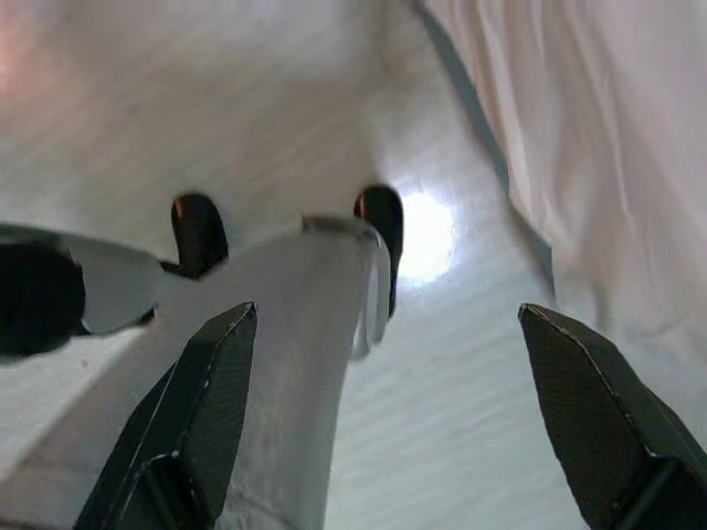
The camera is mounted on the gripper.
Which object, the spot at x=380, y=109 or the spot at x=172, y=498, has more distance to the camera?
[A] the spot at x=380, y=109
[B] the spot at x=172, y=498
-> [A] the spot at x=380, y=109
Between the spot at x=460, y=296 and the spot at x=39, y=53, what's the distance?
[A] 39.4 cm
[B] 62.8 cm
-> [B] 62.8 cm
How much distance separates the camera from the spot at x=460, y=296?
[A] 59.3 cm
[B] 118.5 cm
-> [A] 59.3 cm
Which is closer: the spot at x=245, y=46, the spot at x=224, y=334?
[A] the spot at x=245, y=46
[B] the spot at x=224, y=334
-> [B] the spot at x=224, y=334
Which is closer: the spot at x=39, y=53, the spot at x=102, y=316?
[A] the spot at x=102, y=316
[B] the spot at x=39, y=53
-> [A] the spot at x=102, y=316
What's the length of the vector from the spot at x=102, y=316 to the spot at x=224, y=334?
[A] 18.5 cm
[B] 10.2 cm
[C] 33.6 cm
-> [C] 33.6 cm
